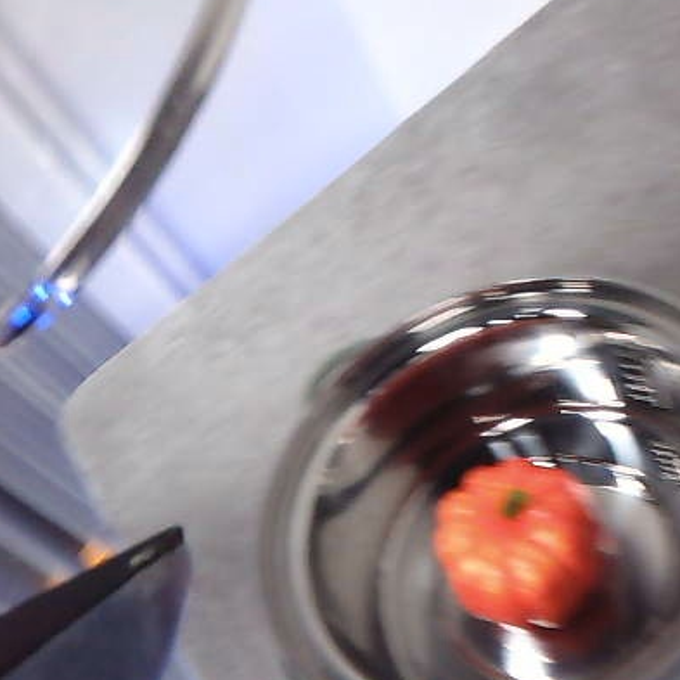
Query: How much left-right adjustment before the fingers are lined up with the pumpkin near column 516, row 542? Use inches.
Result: Right: 1.2 inches
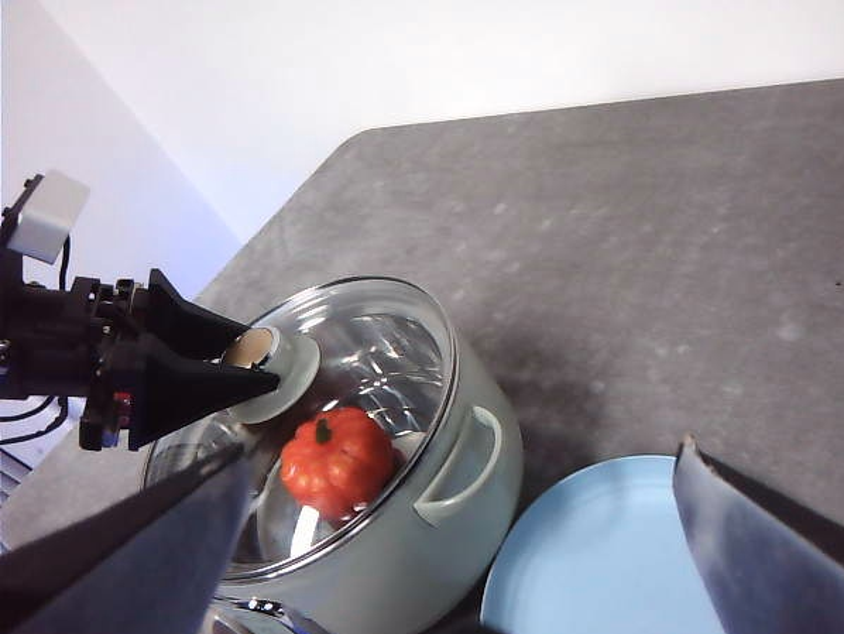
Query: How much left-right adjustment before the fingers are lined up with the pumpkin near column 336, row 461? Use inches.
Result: Left: 3.3 inches
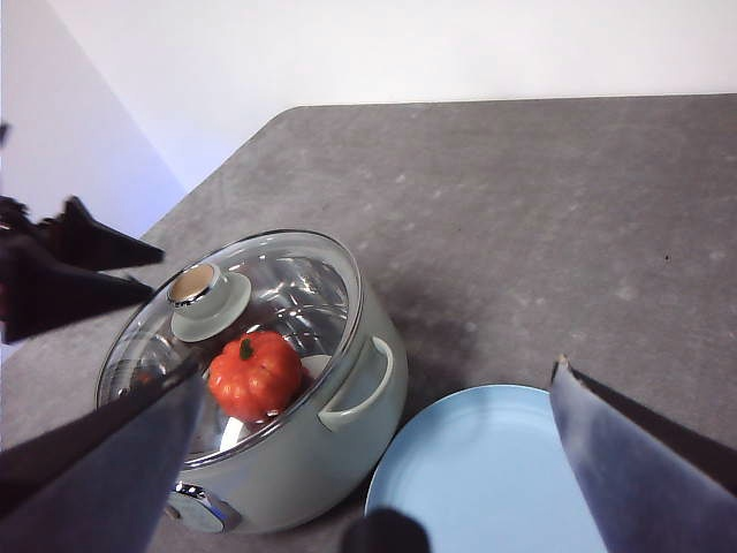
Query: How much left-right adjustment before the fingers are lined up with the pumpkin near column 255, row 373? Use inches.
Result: Left: 4.0 inches
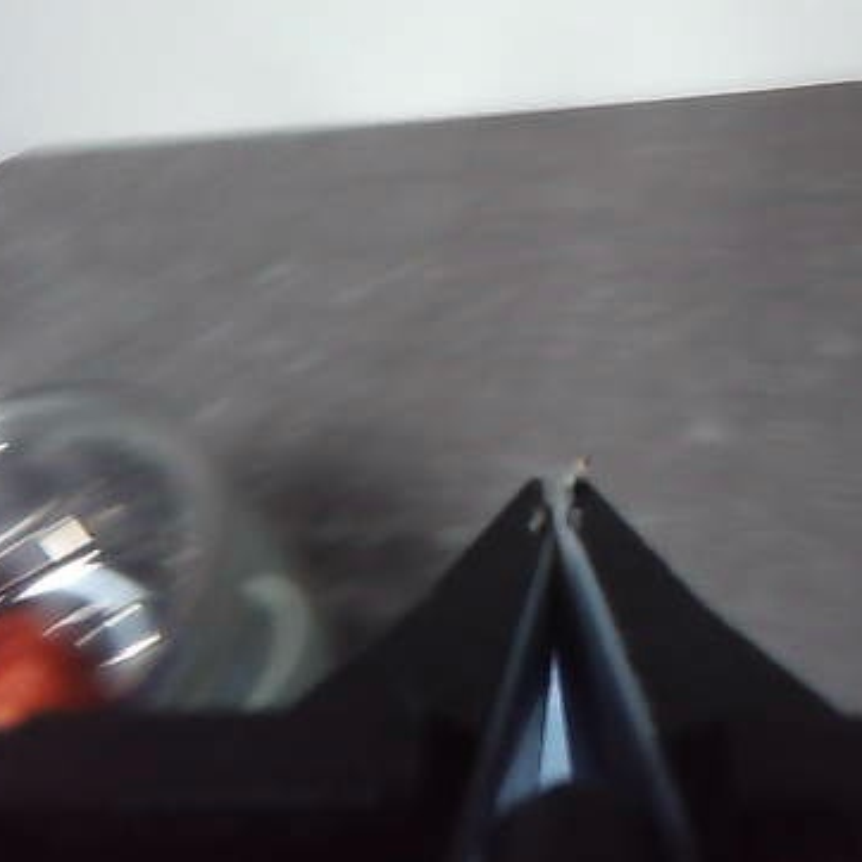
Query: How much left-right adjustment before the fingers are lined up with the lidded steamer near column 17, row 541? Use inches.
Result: Left: 9.7 inches
